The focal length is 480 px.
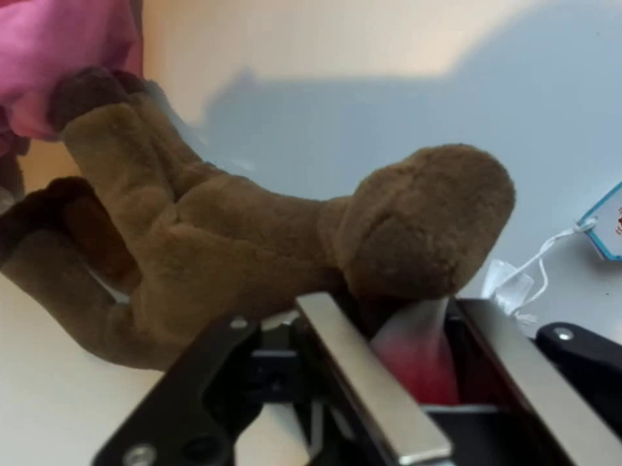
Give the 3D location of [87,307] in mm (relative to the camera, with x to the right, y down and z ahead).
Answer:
(-95, 31, 200)

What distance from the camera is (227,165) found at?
0.752ft

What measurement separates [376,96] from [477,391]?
135mm

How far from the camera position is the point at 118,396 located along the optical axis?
28.1 cm

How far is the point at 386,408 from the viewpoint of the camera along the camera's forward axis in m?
0.085

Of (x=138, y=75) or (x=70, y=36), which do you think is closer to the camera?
(x=70, y=36)

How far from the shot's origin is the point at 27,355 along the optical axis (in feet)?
0.956

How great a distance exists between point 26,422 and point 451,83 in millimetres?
325

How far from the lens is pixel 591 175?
0.195 meters

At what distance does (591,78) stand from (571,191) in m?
0.044

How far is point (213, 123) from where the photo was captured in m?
0.225

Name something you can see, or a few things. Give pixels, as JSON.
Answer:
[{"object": "red toy", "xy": [419, 371]}]

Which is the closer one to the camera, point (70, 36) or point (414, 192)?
point (414, 192)

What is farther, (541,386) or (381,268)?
(381,268)

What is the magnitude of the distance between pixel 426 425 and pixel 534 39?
0.168 m

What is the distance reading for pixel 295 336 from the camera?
4.89 inches

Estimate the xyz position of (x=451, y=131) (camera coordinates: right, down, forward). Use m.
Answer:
(0.059, -0.043, 0.203)

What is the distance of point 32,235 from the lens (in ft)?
0.663
